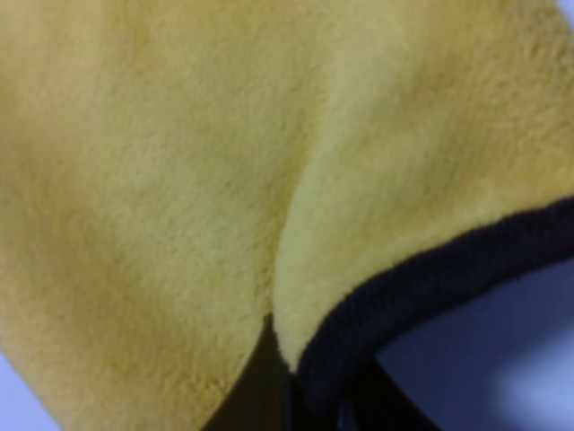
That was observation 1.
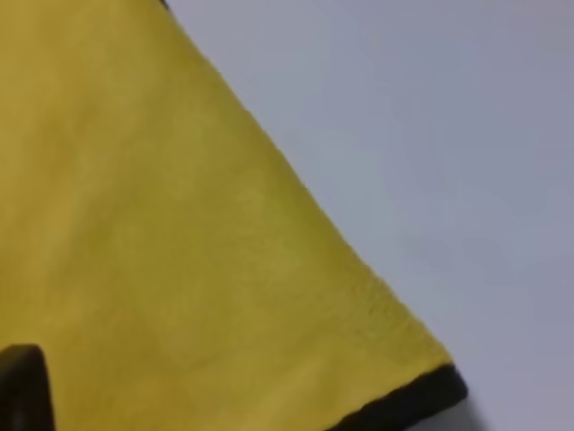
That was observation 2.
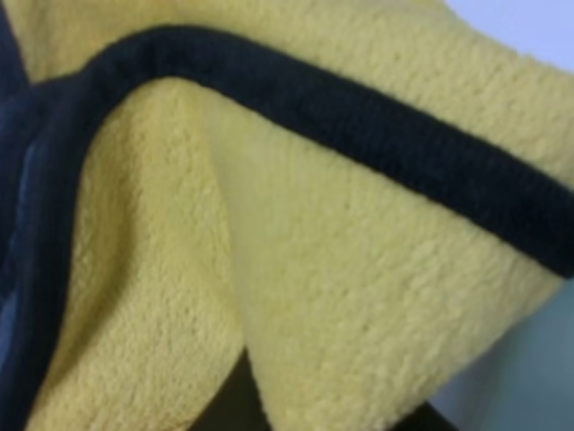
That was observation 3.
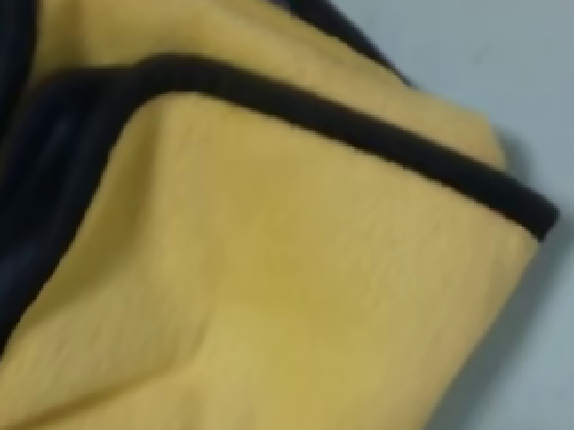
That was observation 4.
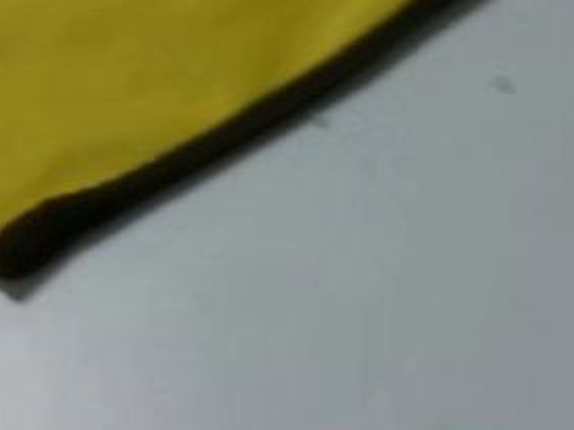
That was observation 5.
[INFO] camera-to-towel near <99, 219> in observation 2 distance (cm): 24.8
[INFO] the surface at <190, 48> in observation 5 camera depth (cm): 47.8
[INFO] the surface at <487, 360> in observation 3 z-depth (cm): 19.9
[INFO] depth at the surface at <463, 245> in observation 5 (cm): 42.9
